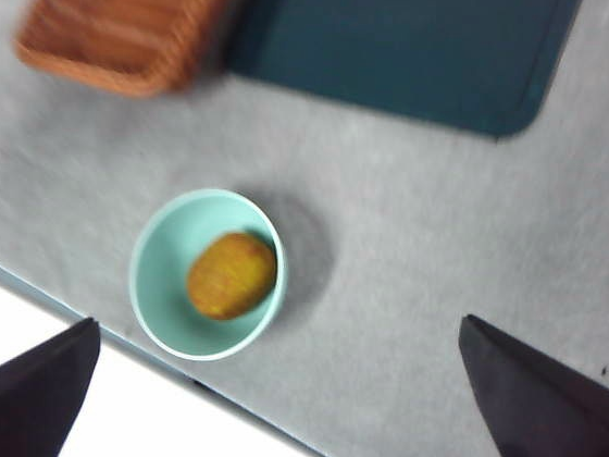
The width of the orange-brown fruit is 6.8 centimetres.
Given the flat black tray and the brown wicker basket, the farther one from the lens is the brown wicker basket.
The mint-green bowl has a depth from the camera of 37.7 centimetres.
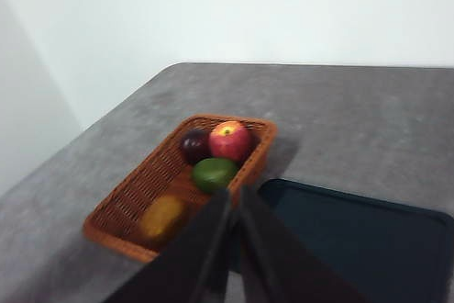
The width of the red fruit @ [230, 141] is 6.9 centimetres.
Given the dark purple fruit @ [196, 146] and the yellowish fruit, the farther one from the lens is the dark purple fruit.
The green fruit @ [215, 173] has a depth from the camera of 60.7 centimetres.
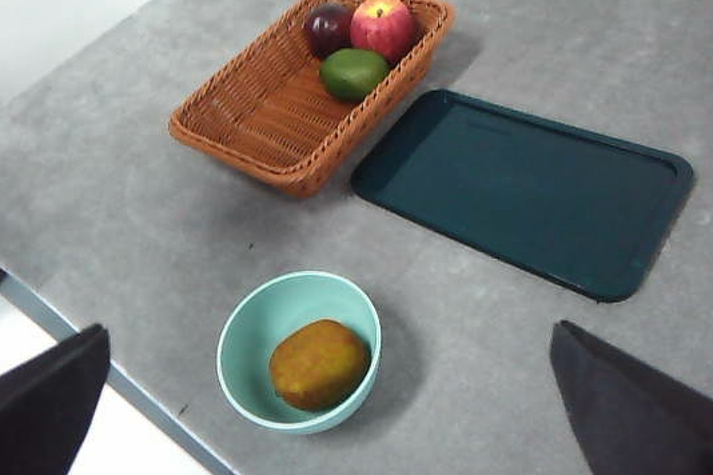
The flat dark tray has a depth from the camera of 53.7 centimetres.
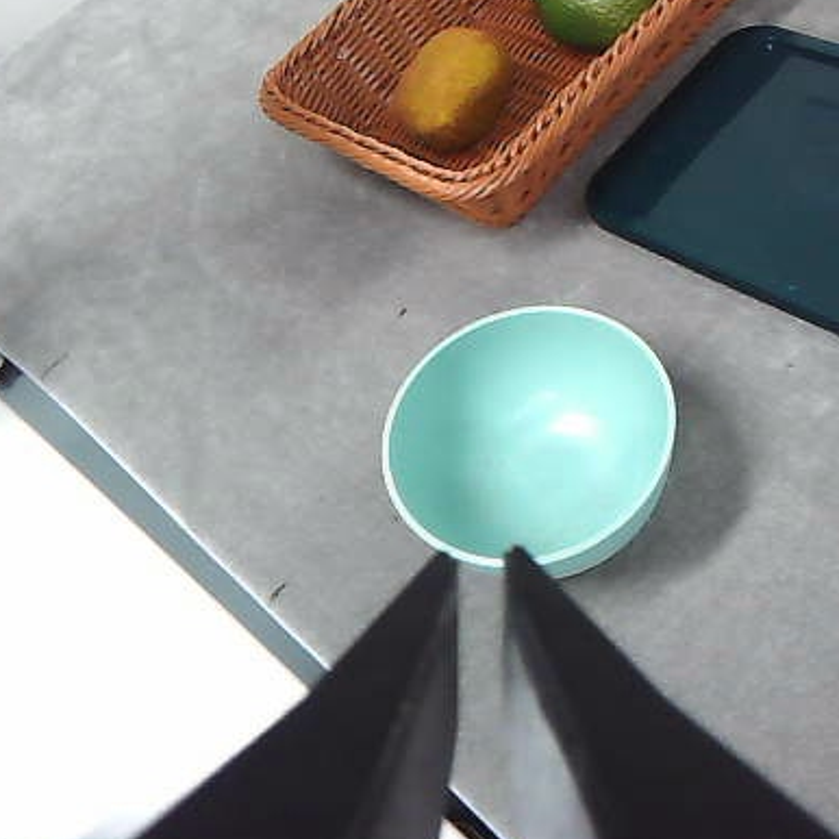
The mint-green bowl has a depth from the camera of 43.0 centimetres.
